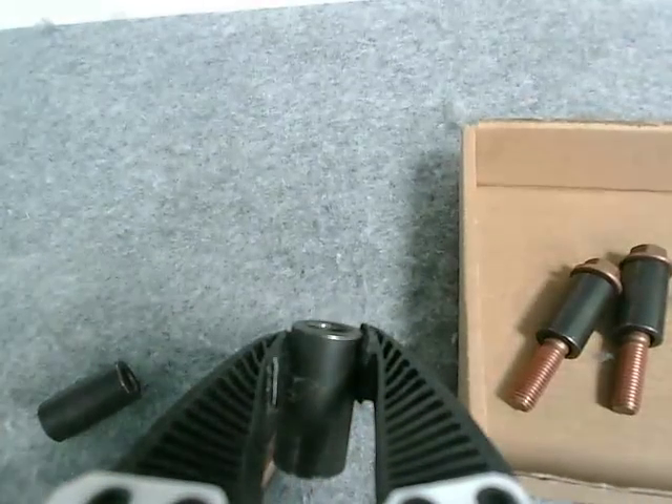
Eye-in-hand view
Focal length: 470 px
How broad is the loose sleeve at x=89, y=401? about 0.018 m
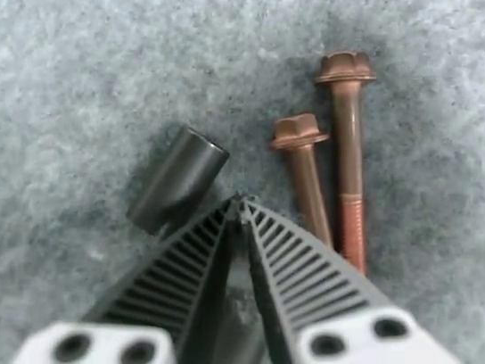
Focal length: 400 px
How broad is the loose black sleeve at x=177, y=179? about 0.017 m
